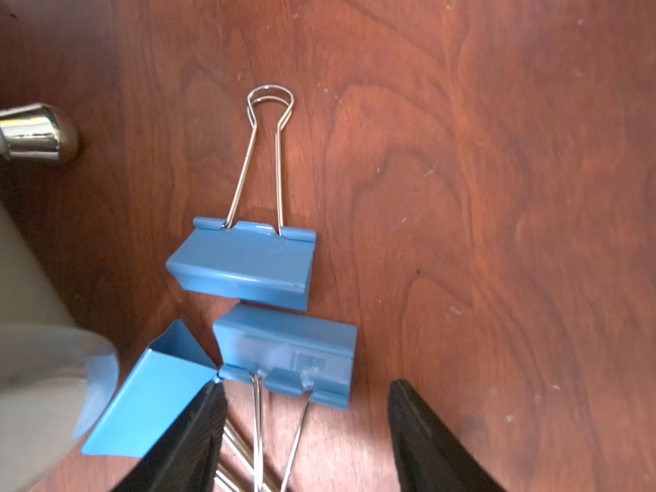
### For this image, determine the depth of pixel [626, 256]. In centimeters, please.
Roughly 9.9 cm.

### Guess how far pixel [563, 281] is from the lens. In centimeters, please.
Roughly 10.1 cm.

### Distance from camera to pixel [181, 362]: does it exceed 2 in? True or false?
True.

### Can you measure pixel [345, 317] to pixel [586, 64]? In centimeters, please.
Roughly 12.0 cm.

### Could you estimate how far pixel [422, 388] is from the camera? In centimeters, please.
Roughly 10.6 cm.

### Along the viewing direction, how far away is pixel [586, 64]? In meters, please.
Roughly 0.102 m.

